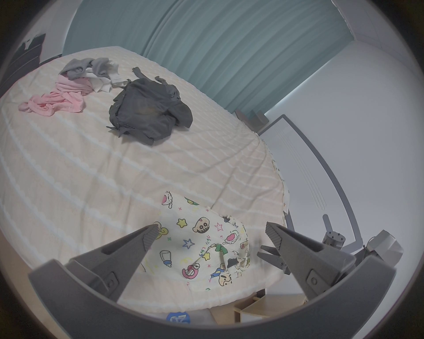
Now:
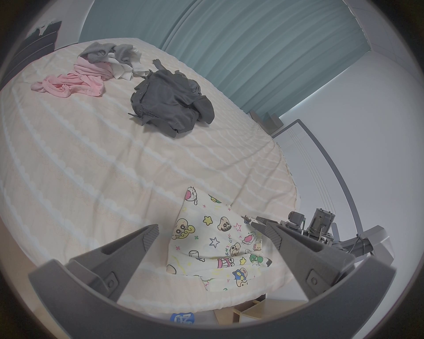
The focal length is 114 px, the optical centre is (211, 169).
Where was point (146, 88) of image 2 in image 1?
[122, 100]
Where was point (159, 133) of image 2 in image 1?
[137, 142]
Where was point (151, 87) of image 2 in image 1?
[126, 98]
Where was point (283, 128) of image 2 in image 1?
[269, 124]
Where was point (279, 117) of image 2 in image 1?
[265, 114]
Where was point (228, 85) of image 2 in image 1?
[212, 86]
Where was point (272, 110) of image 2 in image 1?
[257, 107]
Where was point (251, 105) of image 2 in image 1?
[235, 103]
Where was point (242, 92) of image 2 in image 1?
[226, 91]
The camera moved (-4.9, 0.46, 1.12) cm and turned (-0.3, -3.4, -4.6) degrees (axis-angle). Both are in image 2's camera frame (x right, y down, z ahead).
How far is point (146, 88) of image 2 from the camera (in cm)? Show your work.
Same point in image 1: (122, 100)
Lens distortion: too large to triangulate
Estimated depth: about 26.9 cm
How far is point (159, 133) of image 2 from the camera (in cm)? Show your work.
Same point in image 1: (137, 142)
Lens distortion: too large to triangulate
Estimated depth: about 31.1 cm
